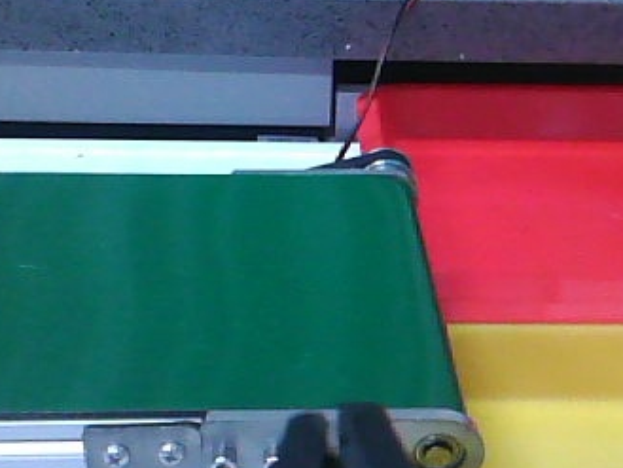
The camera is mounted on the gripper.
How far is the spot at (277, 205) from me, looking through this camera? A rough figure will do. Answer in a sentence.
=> The spot at (277, 205) appears at a camera distance of 37 cm.
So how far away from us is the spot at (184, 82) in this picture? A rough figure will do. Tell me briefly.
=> The spot at (184, 82) is at a depth of 58 cm.
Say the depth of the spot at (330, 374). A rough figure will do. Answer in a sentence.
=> The camera's distance to the spot at (330, 374) comes out to 28 cm.
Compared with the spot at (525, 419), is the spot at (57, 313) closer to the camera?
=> yes
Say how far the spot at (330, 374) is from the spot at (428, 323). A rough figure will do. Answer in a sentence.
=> The spot at (330, 374) and the spot at (428, 323) are 4 cm apart.
